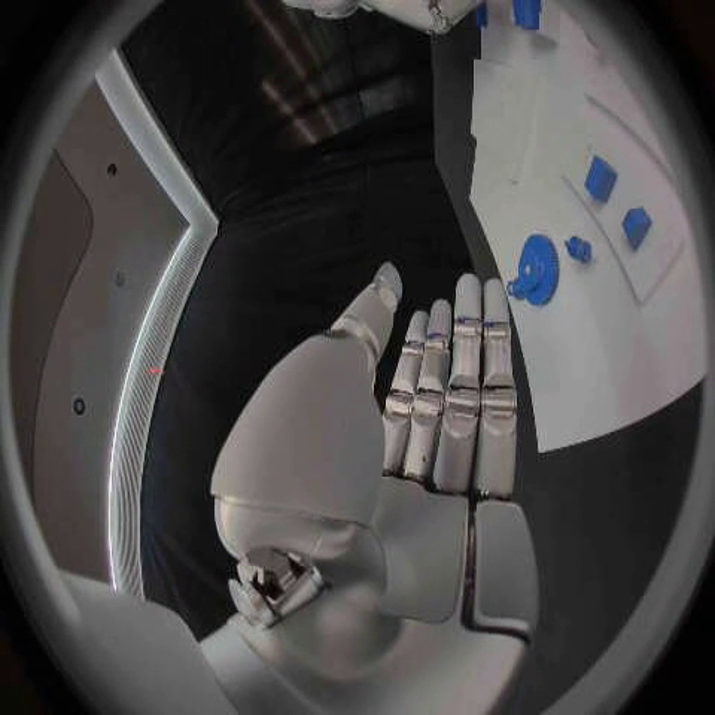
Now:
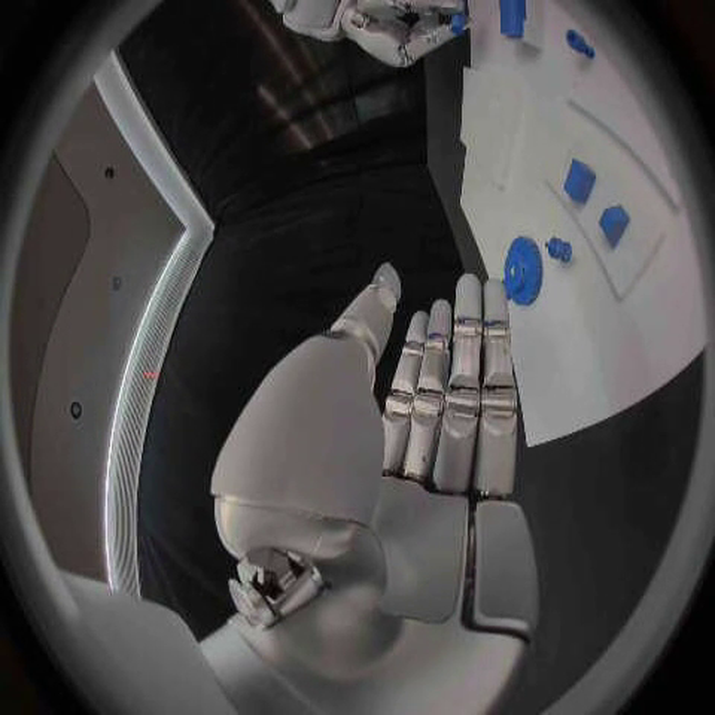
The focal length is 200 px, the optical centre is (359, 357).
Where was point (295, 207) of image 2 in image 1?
[299, 203]
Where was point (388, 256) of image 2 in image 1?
[390, 255]
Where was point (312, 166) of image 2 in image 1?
[316, 161]
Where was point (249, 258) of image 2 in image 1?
[253, 254]
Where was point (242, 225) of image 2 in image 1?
[245, 221]
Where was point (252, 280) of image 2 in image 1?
[256, 277]
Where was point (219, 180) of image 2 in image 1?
[223, 177]
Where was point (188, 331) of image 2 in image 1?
[191, 328]
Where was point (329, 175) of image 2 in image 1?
[334, 170]
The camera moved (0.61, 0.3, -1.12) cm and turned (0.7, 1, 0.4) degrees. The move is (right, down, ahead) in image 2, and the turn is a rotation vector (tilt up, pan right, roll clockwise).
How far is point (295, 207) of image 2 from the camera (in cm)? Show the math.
In image 1: (299, 203)
Lens distortion: too large to triangulate
Estimated depth ≈ 122.8 cm
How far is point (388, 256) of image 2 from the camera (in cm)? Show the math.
In image 1: (390, 255)
Lens distortion: too large to triangulate
Estimated depth ≈ 87.0 cm
